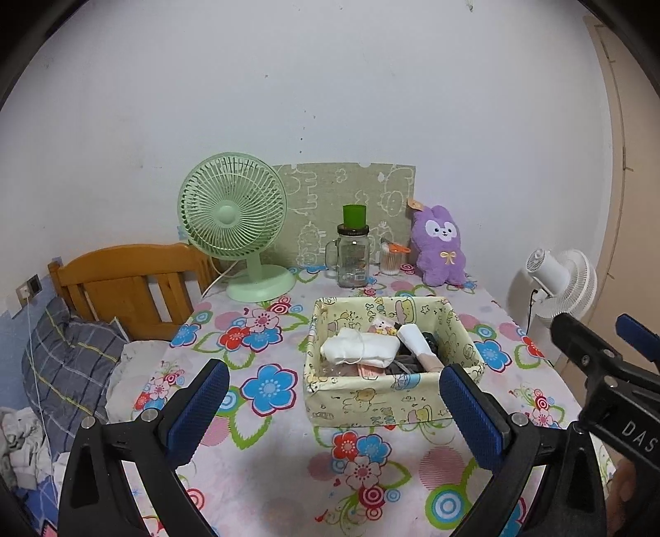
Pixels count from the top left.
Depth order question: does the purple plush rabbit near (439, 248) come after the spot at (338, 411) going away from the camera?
Yes
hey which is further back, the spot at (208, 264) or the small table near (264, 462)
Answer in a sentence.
When the spot at (208, 264) and the small table near (264, 462) are compared by camera distance, the farther is the spot at (208, 264).
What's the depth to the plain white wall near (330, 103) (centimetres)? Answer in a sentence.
From the viewpoint of this photo, the plain white wall near (330, 103) is 50.6 cm away.
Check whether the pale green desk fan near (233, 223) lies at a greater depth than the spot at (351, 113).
No
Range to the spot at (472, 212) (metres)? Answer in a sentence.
Seen from the camera, the spot at (472, 212) lies at a depth of 0.652 m.
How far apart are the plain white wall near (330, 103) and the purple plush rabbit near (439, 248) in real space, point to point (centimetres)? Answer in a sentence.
The plain white wall near (330, 103) and the purple plush rabbit near (439, 248) are 45.0 cm apart.
